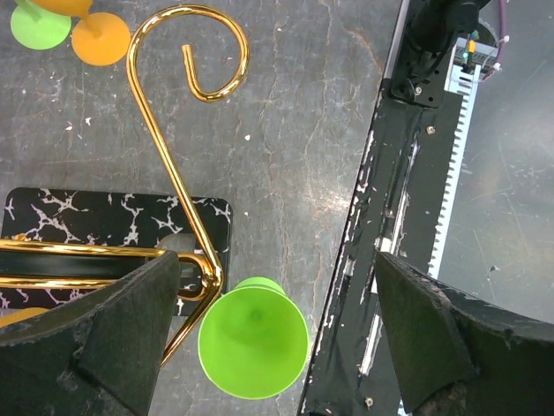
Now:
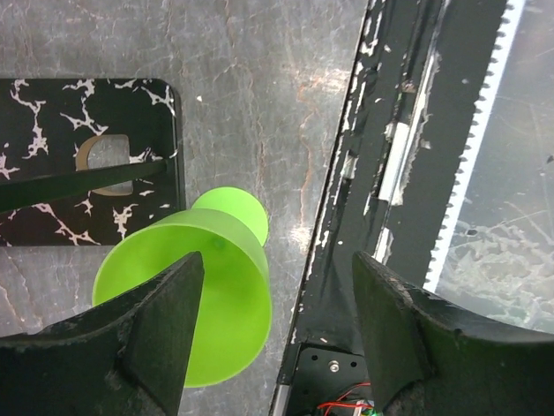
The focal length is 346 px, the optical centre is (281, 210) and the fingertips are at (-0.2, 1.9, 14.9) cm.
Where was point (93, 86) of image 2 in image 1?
[177, 200]
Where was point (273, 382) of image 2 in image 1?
out of view
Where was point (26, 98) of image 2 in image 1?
[130, 206]
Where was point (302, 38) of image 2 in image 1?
[318, 179]
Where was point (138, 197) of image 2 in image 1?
[196, 279]
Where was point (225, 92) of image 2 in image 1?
[264, 210]
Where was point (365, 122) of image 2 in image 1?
[360, 236]
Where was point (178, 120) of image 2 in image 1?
[231, 227]
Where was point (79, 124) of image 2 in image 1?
[163, 225]
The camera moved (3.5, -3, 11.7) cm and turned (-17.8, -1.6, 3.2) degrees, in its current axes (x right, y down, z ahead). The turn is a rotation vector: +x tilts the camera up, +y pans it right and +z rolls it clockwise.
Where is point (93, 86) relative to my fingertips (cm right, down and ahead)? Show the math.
In image 1: (177, 200)
Lens distortion: small
Corrected for the turn = (177, 200) rotated by (17.8, 1.6, -3.2) degrees = (178, 94)
Disparity in x = 178 - 93 = 85 px
Pixels from centre = 178 - 281 = -103 px
Depth = (focal length · move right - pixels from centre · move ahead) / disparity = (346 · 3.5 - (-103) · 11.7) / 85 = (1211 - (-1205.1)) / 85 = 2416.1 / 85 = 28.4 cm
Right of the camera ≈ -15.7 cm
Down from the camera ≈ -10.4 cm
Offset = (right, down, depth) - fingertips = (-15.7, -10.4, 28.4) - (-0.2, 1.9, 14.9) = (-15.5, -12.3, 13.5) cm
Between the fingers? no
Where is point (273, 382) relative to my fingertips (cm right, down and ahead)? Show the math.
In image 1: out of view, so can't triangulate
Estimated depth ≈ 35.4 cm
Right of the camera ≈ -0.9 cm
Down from the camera ≈ 17.8 cm
Offset = (right, down, depth) - fingertips = (-0.9, 17.8, 35.4) - (-0.2, 1.9, 14.9) = (-0.7, 15.9, 20.5) cm
Between the fingers? no
